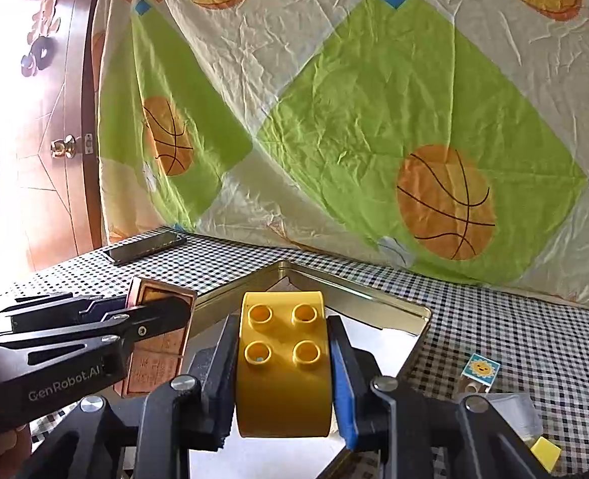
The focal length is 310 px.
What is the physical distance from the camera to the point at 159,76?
51.7 cm

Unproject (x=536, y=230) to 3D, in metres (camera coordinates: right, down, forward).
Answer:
(0.351, -0.014, 0.345)

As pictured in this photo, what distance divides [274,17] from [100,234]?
2.217 feet

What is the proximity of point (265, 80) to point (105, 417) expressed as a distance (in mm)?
488

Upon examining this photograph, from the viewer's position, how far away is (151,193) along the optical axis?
0.626 m

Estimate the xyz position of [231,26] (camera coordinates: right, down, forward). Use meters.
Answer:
(-0.103, -0.367, 0.433)

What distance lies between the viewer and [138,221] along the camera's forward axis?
0.693m

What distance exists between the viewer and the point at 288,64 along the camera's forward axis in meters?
0.423

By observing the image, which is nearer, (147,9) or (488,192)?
(488,192)

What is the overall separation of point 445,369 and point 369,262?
10.23 inches

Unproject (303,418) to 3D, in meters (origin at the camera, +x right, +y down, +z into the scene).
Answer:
(0.003, 0.059, 0.090)

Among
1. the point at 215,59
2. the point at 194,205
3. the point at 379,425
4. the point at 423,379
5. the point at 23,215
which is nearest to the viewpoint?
the point at 379,425

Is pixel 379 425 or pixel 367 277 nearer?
pixel 379 425

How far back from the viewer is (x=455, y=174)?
0.379 meters

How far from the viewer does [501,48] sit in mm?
295

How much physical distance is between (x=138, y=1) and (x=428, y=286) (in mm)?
830

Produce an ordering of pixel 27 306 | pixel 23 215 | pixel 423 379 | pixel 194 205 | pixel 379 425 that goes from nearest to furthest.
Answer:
pixel 379 425, pixel 27 306, pixel 423 379, pixel 194 205, pixel 23 215

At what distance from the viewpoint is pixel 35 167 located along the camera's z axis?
76.5cm

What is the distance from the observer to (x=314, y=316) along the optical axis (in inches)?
4.19

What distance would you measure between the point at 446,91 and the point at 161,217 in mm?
600

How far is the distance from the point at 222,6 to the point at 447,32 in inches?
14.87

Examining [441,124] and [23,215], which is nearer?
[441,124]

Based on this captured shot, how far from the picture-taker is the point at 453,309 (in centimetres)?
37.3
